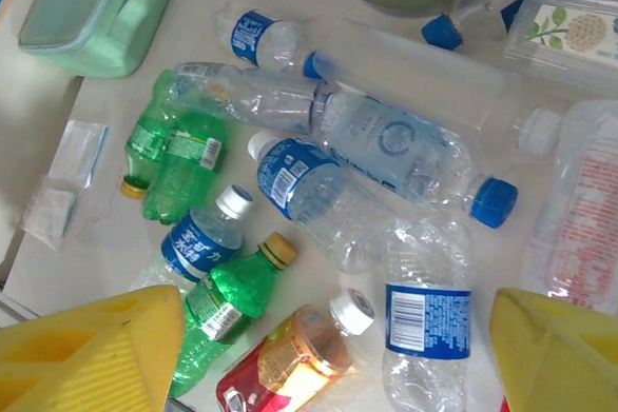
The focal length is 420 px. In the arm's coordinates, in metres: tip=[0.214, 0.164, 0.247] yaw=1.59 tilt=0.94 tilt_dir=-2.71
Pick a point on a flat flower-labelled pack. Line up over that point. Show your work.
Flat flower-labelled pack: pixel (592, 33)
Spot straight below the gripper: (498, 315)
Error right in the image ≈ 0.085 m
Error up in the image ≈ 0.161 m
Image right, in the arm's axes = (cos(yaw), sin(yaw)) = (cos(1.59), sin(1.59)) = (-0.019, 1.000)
Image up, in the arm's axes = (-sin(yaw), cos(yaw)) = (-1.000, -0.019)
Move = error right · image right + error up · image up = 0.085 · (-0.019, 1.000) + 0.161 · (-1.000, -0.019) = (-0.163, 0.082) m
New position = tip + move = (0.214, 0.164) + (-0.163, 0.082) = (0.051, 0.246) m
Distance to move = √((-0.163)² + 0.082²) = 0.182 m
Lined up already (within 0.02 m)? 0.182 ≥ 0.02, so no
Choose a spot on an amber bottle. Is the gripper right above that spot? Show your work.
Amber bottle: pixel (302, 354)
Spot straight below the gripper: (498, 315)
Error right in the image ≈ -0.126 m
Error up in the image ≈ -0.027 m
Image right, in the arm's axes = (cos(yaw), sin(yaw)) = (cos(1.59), sin(1.59)) = (-0.019, 1.000)
Image up, in the arm's axes = (-sin(yaw), cos(yaw)) = (-1.000, -0.019)
Move = error right · image right + error up · image up = -0.126 · (-0.019, 1.000) + (-0.027) · (-1.000, -0.019) = (0.029, -0.125) m
New position = tip + move = (0.214, 0.164) + (0.029, -0.125) = (0.243, 0.039) m
Distance to move = √(0.029² + (-0.125)²) = 0.128 m
Lined up (within 0.02 m)? 0.128 ≥ 0.02, so no
